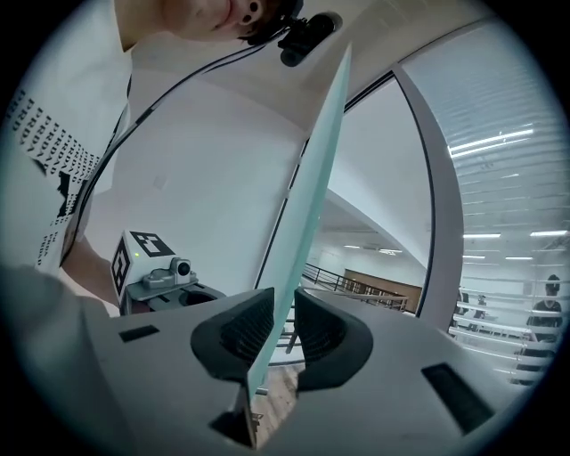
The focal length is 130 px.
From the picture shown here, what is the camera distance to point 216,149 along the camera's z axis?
0.819m

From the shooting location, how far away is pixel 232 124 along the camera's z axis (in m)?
0.858

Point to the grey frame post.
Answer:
(436,223)

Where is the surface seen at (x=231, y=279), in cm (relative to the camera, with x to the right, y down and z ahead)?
(-38.4, 37.4, 87.2)

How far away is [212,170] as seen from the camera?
809 mm

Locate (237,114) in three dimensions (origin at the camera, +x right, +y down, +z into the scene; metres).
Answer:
(-0.392, -0.904, 0.870)

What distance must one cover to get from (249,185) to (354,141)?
3.768ft

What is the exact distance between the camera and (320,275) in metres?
5.162

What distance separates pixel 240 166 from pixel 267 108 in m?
0.659

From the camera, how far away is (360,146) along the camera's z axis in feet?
3.937

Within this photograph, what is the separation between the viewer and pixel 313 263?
17.675 feet

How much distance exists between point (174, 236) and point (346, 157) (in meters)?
1.633

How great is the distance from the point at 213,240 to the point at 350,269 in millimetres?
5870

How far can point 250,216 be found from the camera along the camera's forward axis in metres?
0.935

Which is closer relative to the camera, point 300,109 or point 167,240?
point 167,240

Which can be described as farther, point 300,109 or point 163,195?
point 300,109

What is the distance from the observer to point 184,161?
727mm
